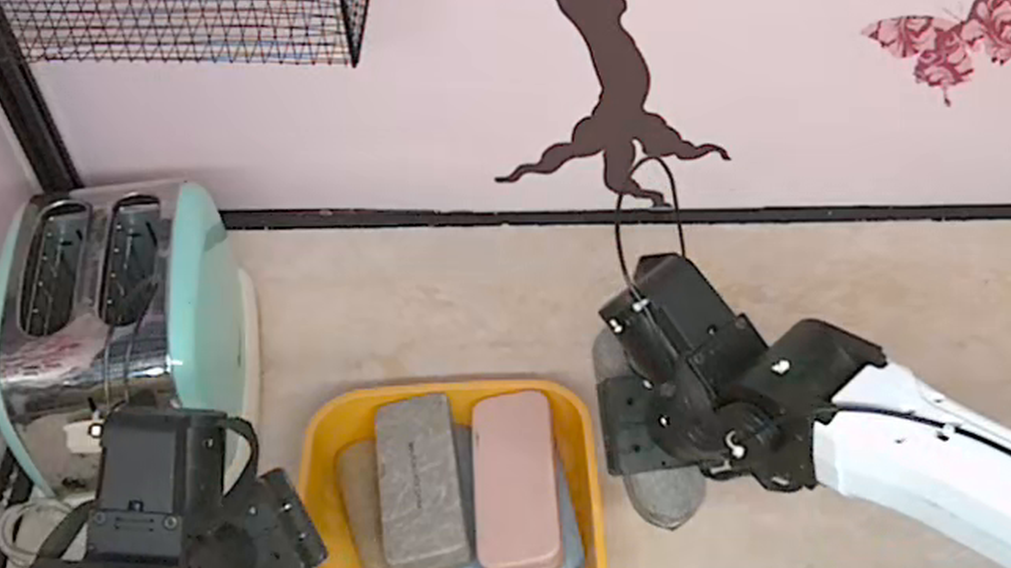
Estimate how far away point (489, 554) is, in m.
0.911
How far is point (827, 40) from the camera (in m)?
1.138
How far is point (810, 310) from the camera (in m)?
1.161
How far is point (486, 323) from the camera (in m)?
1.146
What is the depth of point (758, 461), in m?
0.614
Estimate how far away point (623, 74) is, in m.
1.162
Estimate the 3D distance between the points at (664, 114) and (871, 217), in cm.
26.6
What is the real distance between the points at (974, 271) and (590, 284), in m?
0.401
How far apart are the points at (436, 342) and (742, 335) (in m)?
0.520
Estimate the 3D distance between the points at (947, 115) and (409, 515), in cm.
70.3
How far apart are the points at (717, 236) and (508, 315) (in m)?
0.247
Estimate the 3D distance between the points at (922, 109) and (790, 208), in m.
0.175
